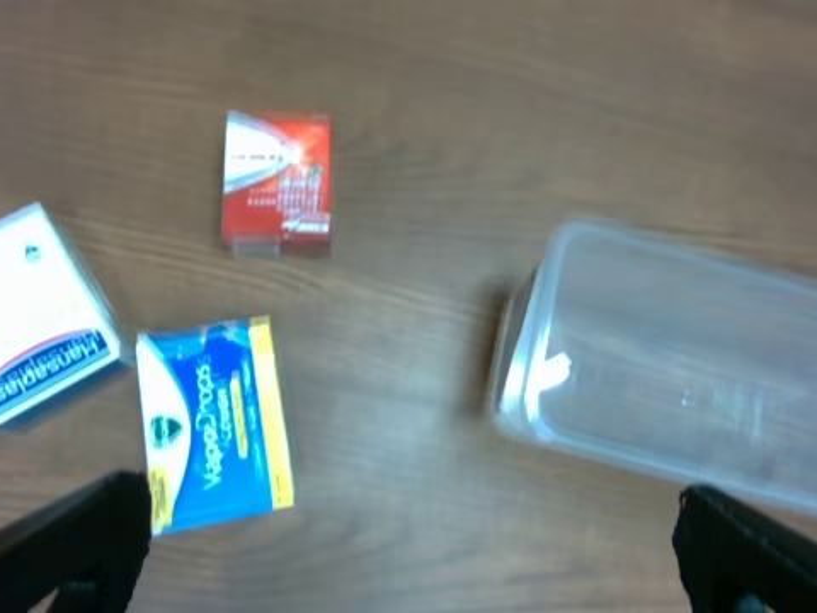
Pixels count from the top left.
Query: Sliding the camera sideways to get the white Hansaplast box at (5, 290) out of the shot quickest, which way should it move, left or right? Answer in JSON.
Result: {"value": "right"}
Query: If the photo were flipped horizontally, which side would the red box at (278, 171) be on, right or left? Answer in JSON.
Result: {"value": "right"}
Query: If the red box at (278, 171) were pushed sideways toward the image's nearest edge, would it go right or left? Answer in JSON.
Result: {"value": "left"}
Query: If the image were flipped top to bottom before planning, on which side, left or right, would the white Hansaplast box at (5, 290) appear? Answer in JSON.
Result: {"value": "left"}
